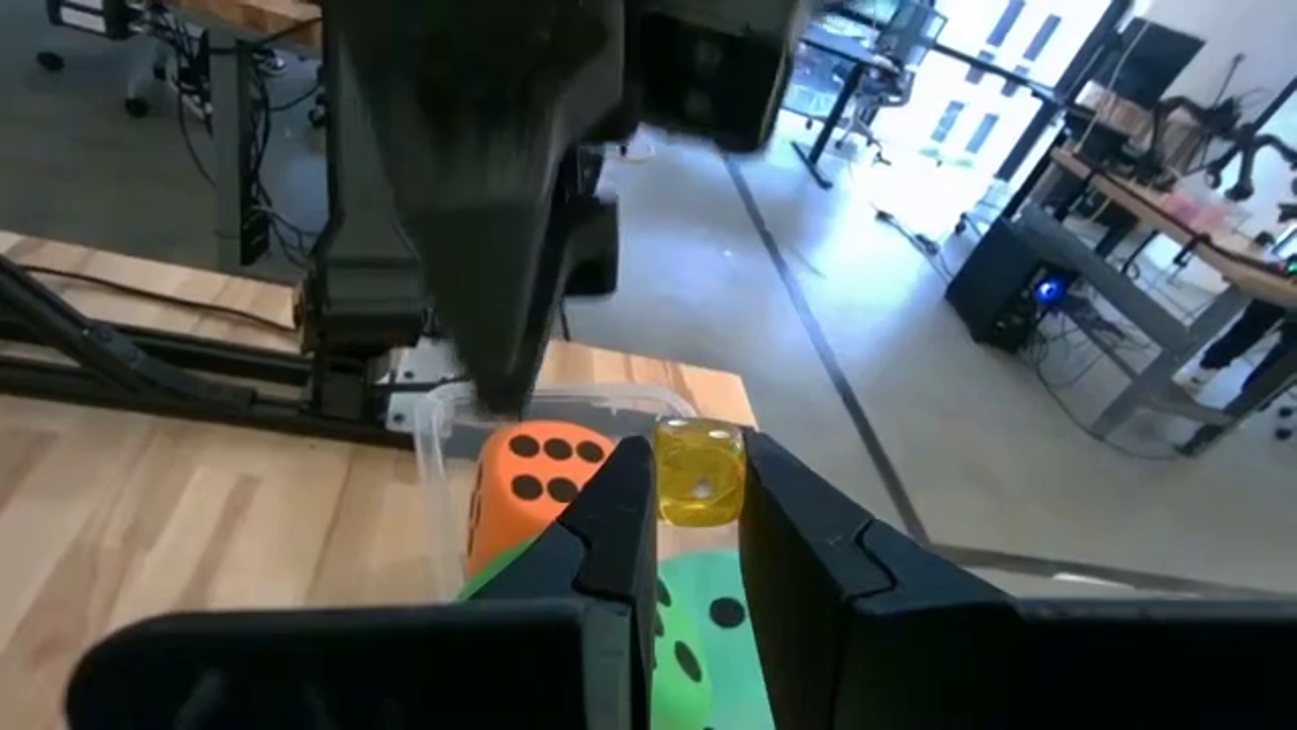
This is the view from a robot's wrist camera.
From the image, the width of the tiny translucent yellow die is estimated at 0.5 inches.
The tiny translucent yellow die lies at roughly 3.6 inches from the camera.
